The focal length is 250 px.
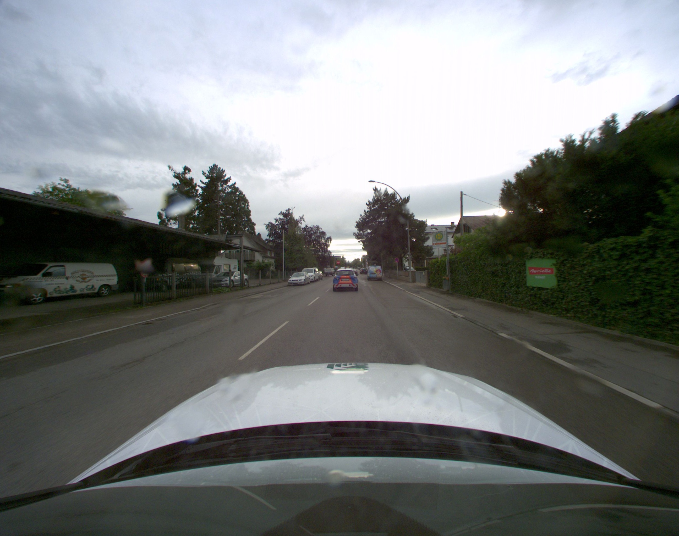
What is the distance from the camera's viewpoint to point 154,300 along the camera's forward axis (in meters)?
12.2

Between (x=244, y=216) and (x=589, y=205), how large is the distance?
6381 cm

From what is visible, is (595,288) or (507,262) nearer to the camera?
(595,288)

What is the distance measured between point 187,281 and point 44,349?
361 inches

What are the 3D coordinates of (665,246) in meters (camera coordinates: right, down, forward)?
(5.39, -0.33, 4.26)

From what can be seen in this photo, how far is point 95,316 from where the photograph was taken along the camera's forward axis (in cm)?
927

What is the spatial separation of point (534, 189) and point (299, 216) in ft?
192

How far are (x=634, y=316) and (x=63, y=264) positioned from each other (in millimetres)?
20722

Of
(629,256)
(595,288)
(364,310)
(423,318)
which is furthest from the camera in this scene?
(364,310)

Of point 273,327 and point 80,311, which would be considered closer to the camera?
point 273,327

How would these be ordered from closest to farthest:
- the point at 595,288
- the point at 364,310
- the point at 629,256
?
the point at 629,256 < the point at 595,288 < the point at 364,310

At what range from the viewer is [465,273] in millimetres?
12105

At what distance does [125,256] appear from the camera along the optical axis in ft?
58.5

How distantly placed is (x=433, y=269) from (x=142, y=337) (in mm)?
15657

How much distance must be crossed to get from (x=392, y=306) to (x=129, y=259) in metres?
19.2

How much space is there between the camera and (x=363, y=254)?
71271 millimetres

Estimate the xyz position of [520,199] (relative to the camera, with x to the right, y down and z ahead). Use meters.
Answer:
(5.55, -2.07, 7.99)

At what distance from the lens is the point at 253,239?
177ft

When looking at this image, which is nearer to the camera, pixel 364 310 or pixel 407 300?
pixel 364 310

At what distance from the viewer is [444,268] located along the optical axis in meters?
15.1

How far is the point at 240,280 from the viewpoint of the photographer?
21517 mm

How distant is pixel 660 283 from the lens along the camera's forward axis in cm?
433

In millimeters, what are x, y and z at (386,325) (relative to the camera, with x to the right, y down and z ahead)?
(1111, 1523, 6629)
